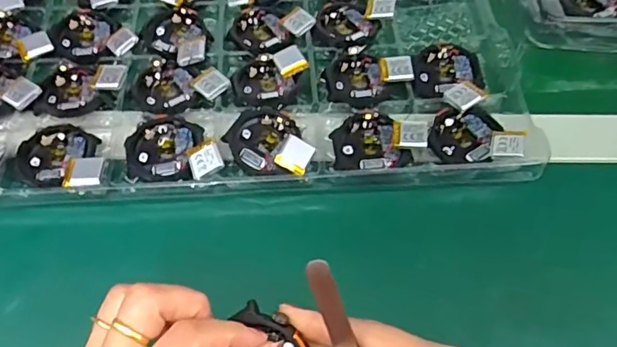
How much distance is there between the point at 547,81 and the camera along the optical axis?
482 mm

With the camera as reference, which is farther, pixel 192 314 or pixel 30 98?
pixel 30 98

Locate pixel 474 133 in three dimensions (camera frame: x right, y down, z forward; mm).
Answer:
(116, -28, 365)

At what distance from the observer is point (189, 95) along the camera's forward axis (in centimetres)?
38.3

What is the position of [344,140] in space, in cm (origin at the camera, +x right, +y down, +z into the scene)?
(2.5, -2.3, 36.3)

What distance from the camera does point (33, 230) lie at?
334mm

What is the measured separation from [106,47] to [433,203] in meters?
0.28

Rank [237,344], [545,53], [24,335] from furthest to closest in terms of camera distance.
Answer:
[545,53], [24,335], [237,344]

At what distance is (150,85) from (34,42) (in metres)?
0.10

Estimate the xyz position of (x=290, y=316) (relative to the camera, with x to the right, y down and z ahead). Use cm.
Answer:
(-0.8, 6.6, 24.0)

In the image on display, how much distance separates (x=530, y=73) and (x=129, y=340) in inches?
16.64

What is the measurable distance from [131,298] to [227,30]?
264mm

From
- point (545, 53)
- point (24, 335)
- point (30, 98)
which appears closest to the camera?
point (24, 335)

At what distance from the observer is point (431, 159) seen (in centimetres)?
35.7

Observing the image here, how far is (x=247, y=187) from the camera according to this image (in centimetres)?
34.4

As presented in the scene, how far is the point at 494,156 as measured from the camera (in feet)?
1.13

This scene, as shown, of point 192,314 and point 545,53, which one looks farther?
point 545,53

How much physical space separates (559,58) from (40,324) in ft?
1.52

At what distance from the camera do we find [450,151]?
1.197 ft

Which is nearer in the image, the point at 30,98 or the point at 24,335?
the point at 24,335

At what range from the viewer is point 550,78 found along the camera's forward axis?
480 mm

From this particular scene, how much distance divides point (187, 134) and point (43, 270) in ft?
0.41

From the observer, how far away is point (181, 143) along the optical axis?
1.160 ft
